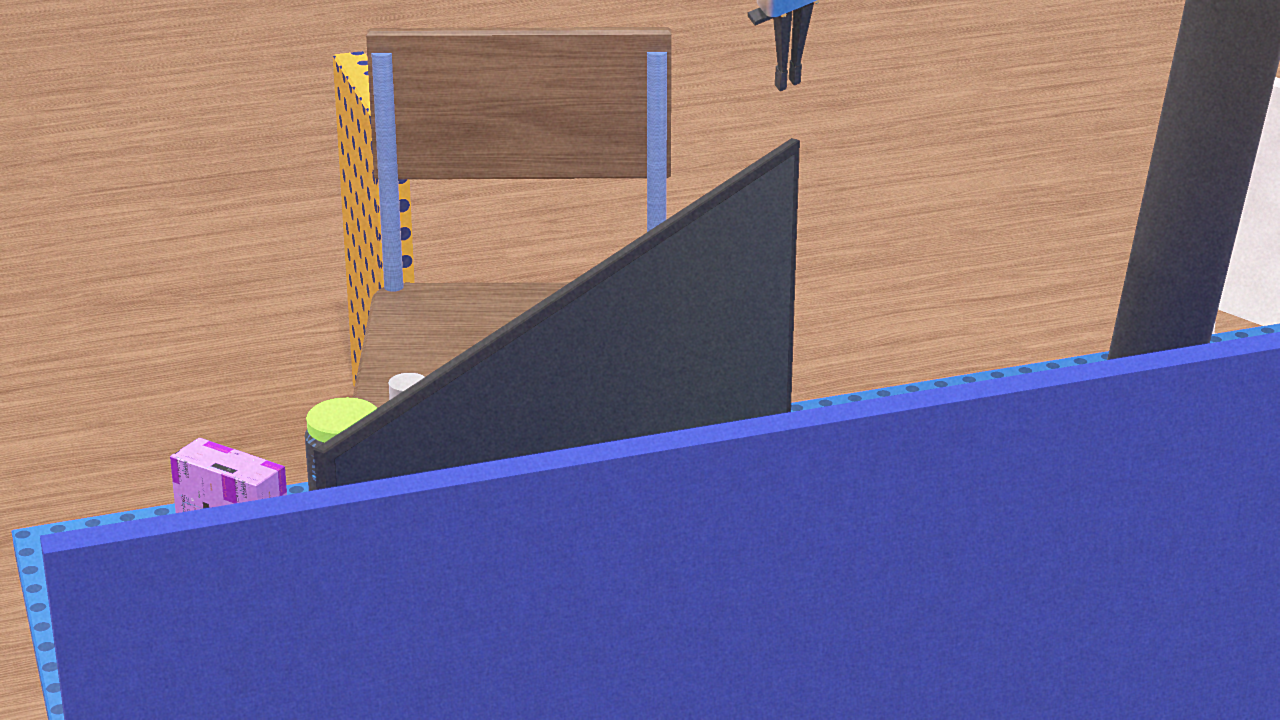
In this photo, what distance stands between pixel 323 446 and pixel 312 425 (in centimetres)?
79.4

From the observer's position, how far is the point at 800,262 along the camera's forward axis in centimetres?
469.4

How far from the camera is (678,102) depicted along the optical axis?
213.51 inches

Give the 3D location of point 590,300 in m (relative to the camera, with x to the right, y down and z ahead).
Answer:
(-0.034, -0.041, 1.683)

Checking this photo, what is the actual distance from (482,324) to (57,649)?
6.779 feet

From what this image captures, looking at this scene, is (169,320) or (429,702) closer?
(429,702)

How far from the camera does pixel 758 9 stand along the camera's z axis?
86.62 inches

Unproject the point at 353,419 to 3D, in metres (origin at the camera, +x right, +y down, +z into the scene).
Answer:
(-0.264, 0.055, 2.264)

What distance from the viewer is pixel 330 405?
228.8 centimetres

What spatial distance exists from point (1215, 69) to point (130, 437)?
2.753 m

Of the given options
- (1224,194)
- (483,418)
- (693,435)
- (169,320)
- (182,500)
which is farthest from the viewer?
(169,320)

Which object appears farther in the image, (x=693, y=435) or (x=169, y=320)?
(x=169, y=320)

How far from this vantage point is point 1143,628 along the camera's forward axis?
1.653m

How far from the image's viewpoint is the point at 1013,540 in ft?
5.190

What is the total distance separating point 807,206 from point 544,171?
1.534m

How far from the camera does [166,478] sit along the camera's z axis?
3.973 meters

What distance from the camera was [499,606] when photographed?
1.476 metres

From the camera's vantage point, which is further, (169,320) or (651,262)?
(169,320)

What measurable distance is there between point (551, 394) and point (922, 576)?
28.5 centimetres

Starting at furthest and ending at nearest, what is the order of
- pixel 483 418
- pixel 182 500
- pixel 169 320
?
pixel 169 320, pixel 182 500, pixel 483 418

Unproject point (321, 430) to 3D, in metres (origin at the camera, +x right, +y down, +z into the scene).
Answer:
(-0.292, 0.065, 2.248)

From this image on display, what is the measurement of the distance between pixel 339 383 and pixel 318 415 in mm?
2003

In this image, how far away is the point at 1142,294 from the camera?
1.775 m
